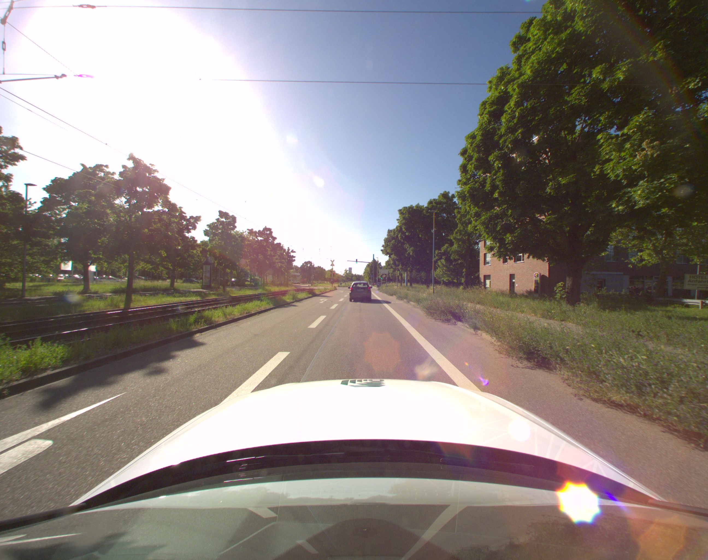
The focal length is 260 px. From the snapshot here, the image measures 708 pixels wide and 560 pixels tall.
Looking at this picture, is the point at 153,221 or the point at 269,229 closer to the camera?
the point at 153,221

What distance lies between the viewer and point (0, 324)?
922 centimetres

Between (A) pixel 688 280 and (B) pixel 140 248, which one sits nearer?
(B) pixel 140 248

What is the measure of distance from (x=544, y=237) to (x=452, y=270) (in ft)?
136

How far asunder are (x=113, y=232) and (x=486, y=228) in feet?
64.5

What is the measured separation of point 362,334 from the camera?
752 centimetres

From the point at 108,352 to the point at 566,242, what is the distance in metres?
15.4

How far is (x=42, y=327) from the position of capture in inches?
377

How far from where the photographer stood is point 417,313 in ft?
39.7

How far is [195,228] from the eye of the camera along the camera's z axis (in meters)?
40.1

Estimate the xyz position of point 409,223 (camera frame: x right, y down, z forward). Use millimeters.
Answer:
(5870, -6285, 30988)

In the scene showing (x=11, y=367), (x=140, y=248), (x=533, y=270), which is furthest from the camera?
(x=533, y=270)

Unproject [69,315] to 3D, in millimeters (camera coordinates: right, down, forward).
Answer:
(-12459, 1584, 11413)

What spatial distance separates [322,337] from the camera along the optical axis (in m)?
7.25

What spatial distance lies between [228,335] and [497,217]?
39.1 feet

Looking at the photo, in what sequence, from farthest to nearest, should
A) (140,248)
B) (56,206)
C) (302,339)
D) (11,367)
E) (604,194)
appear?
(56,206) > (140,248) > (604,194) > (302,339) > (11,367)

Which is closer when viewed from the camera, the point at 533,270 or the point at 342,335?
the point at 342,335

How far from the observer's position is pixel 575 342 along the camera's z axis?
421cm

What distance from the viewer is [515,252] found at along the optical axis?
37.1ft

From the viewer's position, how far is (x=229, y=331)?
8019 millimetres

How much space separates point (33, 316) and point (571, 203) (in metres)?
22.6

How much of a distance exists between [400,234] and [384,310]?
2249cm

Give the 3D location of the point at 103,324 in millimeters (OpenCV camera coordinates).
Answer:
(-9744, 1726, 10116)
